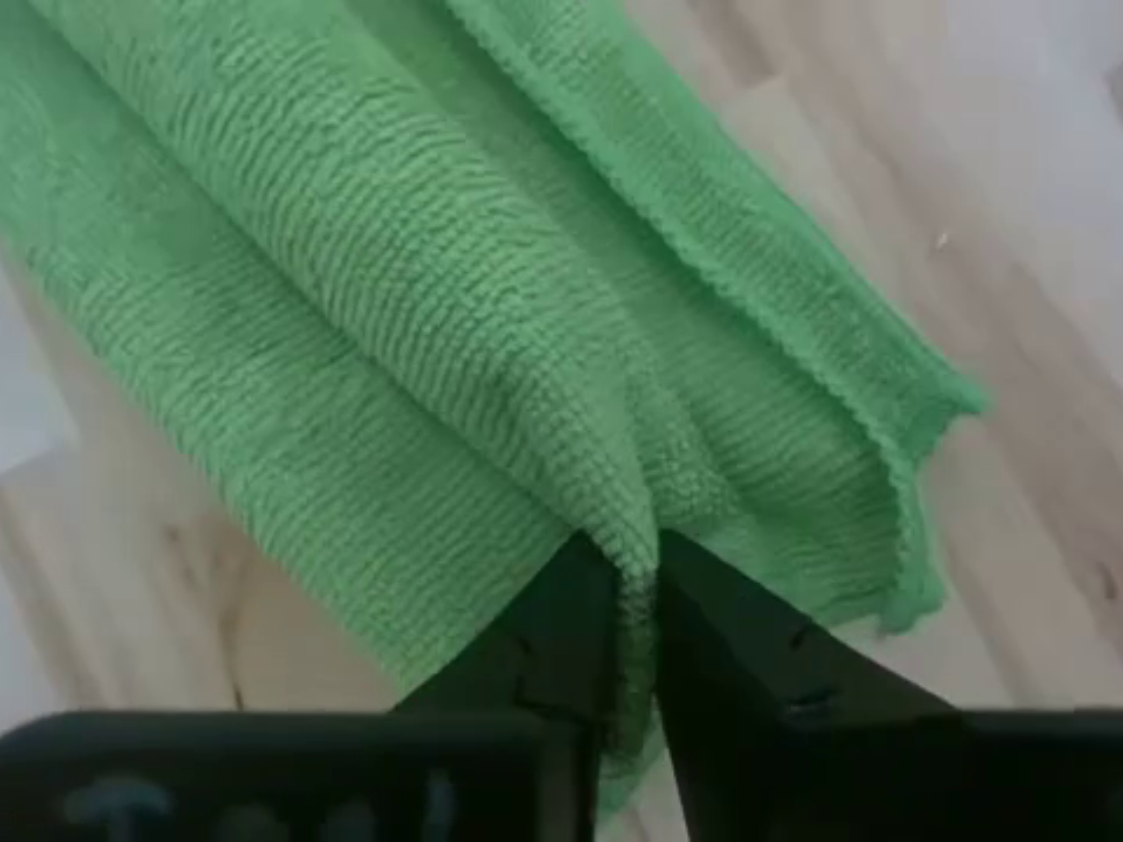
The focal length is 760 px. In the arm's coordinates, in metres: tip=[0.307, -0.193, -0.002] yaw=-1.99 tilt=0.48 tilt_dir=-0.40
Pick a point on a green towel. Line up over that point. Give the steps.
Green towel: at (391, 221)
Spot straight below the gripper: (617, 549)
Gap right in the image ≈ -0.033 m
Gap up in the image ≈ 0.047 m
Image right, in the arm's axes = (cos(yaw), sin(yaw)) = (cos(-1.99), sin(-1.99)) = (-0.407, -0.913)
Image up, in the arm's axes = (-sin(yaw), cos(yaw)) = (0.913, -0.407)
Move = gap right × image right + gap up × image up = -0.033 × (-0.407, -0.913) + 0.047 × (0.913, -0.407) = (0.056, 0.011) m
New position = tip + move = (0.307, -0.193) + (0.056, 0.011) = (0.363, -0.182) m
Length of the move = √(0.056² + 0.011²) = 0.057 m
Lined up already (within 0.02 m)? 0.057 ≥ 0.02, so no
